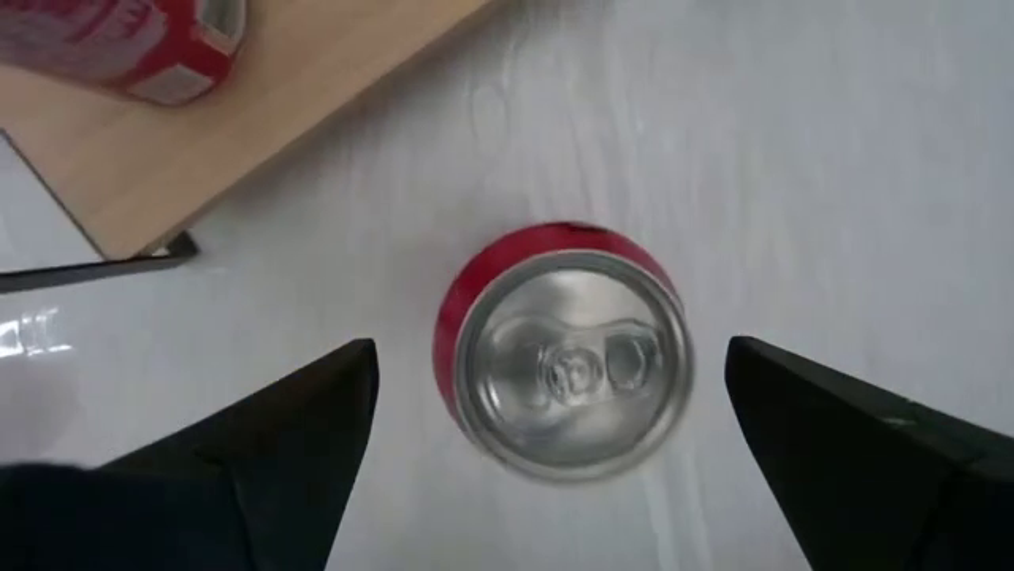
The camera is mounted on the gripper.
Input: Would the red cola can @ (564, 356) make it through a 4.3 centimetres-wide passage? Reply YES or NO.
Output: NO
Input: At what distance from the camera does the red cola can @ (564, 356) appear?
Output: Roughly 11.1 centimetres from the viewpoint.
